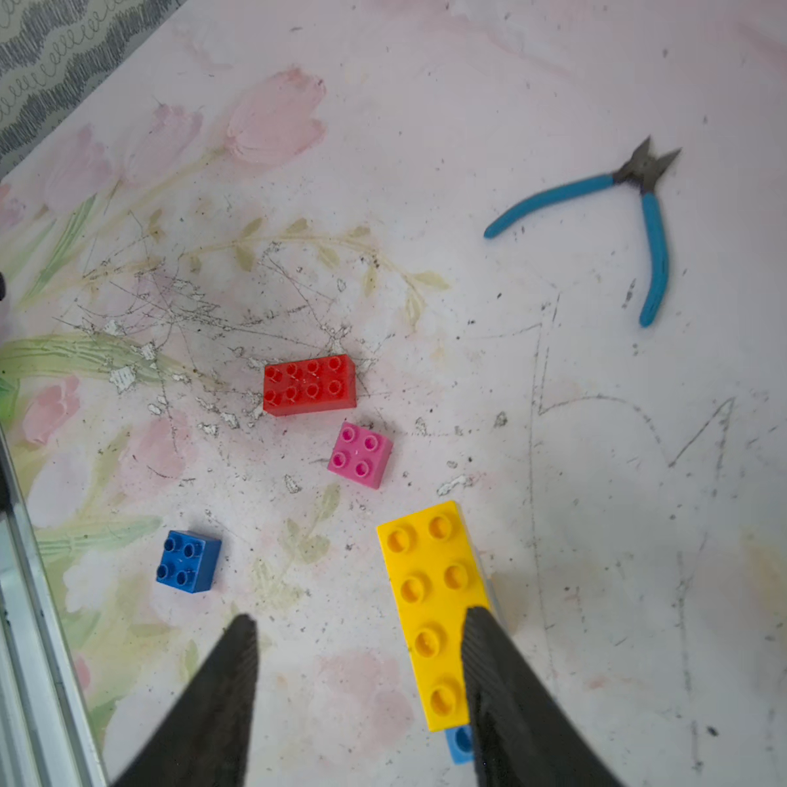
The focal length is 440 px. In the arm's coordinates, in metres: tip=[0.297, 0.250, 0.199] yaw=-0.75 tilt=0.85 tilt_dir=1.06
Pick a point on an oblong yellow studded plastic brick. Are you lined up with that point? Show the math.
Oblong yellow studded plastic brick: at (428, 555)
Going straight down, the gripper lands at: (406, 607)
Error right in the picture ≈ 0.008 m
Error up in the picture ≈ 0.016 m
Picture right, in the arm's axes = (cos(yaw), sin(yaw)) = (cos(-0.75), sin(-0.75)) = (0.732, -0.682)
Picture up, in the arm's axes = (-sin(yaw), cos(yaw)) = (0.682, 0.732)
Move = error right × picture right + error up × picture up = 0.008 × (0.732, -0.682) + 0.016 × (0.682, 0.732) = (0.017, 0.006) m
Goal = tip + move = (0.297, 0.250) + (0.017, 0.006) = (0.314, 0.256) m
Length of the move = √(0.017² + 0.006²) = 0.018 m
Lined up (within 0.02 m)? 0.018 < 0.02, so yes
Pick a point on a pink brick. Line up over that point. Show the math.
Pink brick: at (363, 449)
Going straight down, the gripper lands at: (406, 607)
Error right in the picture ≈ -0.040 m
Error up in the picture ≈ 0.076 m
Picture right, in the arm's axes = (cos(yaw), sin(yaw)) = (cos(-0.75), sin(-0.75)) = (0.732, -0.682)
Picture up, in the arm's axes = (-sin(yaw), cos(yaw)) = (0.682, 0.732)
Move = error right × picture right + error up × picture up = -0.040 × (0.732, -0.682) + 0.076 × (0.682, 0.732) = (0.023, 0.083) m
Goal = tip + move = (0.297, 0.250) + (0.023, 0.083) = (0.320, 0.333) m
Length of the move = √(0.023² + 0.083²) = 0.086 m
Lined up already (within 0.02 m)? 0.086 ≥ 0.02, so no
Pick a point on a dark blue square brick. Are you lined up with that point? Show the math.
Dark blue square brick: at (187, 564)
Going straight down, the gripper lands at: (406, 607)
Error right in the picture ≈ -0.162 m
Error up in the picture ≈ 0.011 m
Picture right, in the arm's axes = (cos(yaw), sin(yaw)) = (cos(-0.75), sin(-0.75)) = (0.732, -0.682)
Picture up, in the arm's axes = (-sin(yaw), cos(yaw)) = (0.682, 0.732)
Move = error right × picture right + error up × picture up = -0.162 × (0.732, -0.682) + 0.011 × (0.682, 0.732) = (-0.111, 0.119) m
Goal = tip + move = (0.297, 0.250) + (-0.111, 0.119) = (0.186, 0.369) m
Length of the move = √((-0.111)² + 0.119²) = 0.163 m
Lined up (within 0.02 m)? 0.163 ≥ 0.02, so no
